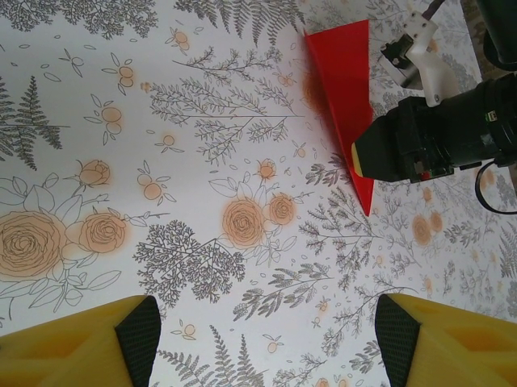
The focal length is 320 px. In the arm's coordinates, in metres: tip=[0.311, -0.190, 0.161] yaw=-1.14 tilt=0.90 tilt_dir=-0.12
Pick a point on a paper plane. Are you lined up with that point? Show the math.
Paper plane: at (343, 89)
Spot straight below the gripper: (147, 295)
Error right in the image ~ 0.184 m
Error up in the image ~ 0.209 m
Image right, in the arm's axes = (cos(yaw), sin(yaw)) = (cos(-1.14), sin(-1.14)) = (0.418, -0.909)
Image up, in the arm's axes = (-sin(yaw), cos(yaw)) = (0.909, 0.418)
Move = error right * image right + error up * image up = 0.184 * (0.418, -0.909) + 0.209 * (0.909, 0.418) = (0.267, -0.080) m
Target = tip + move = (0.311, -0.190) + (0.267, -0.080) = (0.578, -0.270) m
Distance to move = sqrt(0.267**2 + (-0.080)**2) = 0.279 m
Lined up (within 0.02 m)? 0.279 >= 0.02, so no
